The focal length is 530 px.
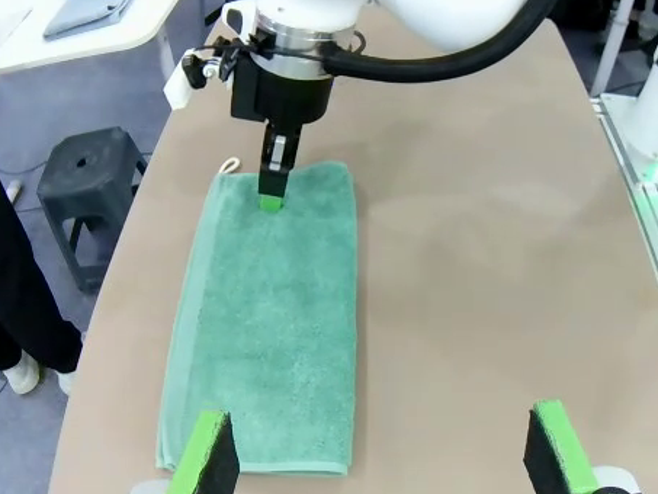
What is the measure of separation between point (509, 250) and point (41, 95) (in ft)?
8.76

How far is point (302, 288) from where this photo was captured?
51.4 cm

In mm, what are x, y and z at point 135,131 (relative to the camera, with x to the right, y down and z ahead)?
(-832, -497, 2130)

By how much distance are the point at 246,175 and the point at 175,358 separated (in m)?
0.24

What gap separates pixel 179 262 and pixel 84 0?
0.80 metres

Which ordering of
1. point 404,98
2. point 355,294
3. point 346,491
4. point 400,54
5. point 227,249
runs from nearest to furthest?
point 346,491
point 355,294
point 227,249
point 404,98
point 400,54

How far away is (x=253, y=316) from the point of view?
1.641 ft

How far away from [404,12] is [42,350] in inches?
46.33

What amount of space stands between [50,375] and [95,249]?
460 mm

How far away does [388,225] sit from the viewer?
561 mm

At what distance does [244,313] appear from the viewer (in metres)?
0.50

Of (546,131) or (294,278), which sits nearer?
(294,278)

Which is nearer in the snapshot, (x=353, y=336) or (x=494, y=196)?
(x=353, y=336)

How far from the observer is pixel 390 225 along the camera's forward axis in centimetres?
56.1

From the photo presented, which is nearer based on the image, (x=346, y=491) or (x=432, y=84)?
(x=346, y=491)

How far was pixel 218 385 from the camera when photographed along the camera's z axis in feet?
1.50

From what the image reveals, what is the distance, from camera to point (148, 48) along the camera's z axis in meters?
2.56

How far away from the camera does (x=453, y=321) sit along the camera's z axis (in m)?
0.48

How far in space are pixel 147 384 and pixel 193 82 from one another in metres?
0.28

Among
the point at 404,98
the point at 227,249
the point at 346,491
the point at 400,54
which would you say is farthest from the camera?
the point at 400,54

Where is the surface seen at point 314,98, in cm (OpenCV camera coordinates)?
(-1.4, -13.2, 45.5)

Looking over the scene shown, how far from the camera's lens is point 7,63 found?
90.7 cm

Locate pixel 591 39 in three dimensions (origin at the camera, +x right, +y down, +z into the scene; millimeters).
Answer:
(1381, -1138, 2437)
